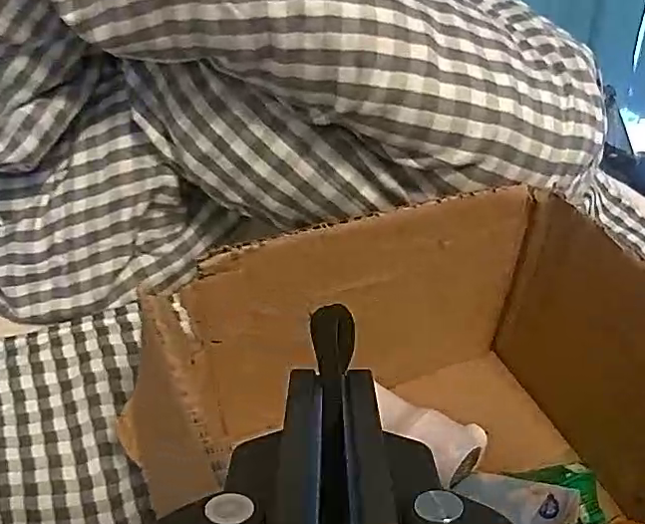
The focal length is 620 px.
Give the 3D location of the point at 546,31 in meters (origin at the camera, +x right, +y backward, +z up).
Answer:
(0.164, -0.406, 0.167)

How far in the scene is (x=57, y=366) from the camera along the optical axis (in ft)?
1.395

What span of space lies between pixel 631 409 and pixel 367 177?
0.219m

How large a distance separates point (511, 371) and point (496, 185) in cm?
15.2

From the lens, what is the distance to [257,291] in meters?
0.328

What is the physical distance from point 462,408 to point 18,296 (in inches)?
13.90

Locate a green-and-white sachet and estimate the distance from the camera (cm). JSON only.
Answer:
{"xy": [537, 497], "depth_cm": 29.8}

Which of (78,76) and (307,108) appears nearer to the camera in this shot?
(307,108)

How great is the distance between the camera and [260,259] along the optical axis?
0.317 meters

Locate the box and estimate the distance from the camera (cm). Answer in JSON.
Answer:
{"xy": [627, 348], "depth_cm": 32.8}

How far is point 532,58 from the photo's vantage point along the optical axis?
383 mm

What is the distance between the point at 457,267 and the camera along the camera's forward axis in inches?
15.02

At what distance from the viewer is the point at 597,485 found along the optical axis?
1.191 feet

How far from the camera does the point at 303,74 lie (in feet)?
1.094

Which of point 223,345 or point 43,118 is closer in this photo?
point 223,345

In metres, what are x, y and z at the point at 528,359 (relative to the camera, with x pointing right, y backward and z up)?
(0.145, -0.415, -0.069)

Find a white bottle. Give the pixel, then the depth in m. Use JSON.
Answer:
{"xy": [448, 437], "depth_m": 0.344}

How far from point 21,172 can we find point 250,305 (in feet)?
0.786

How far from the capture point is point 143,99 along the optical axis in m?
0.420

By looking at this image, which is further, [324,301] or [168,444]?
[324,301]
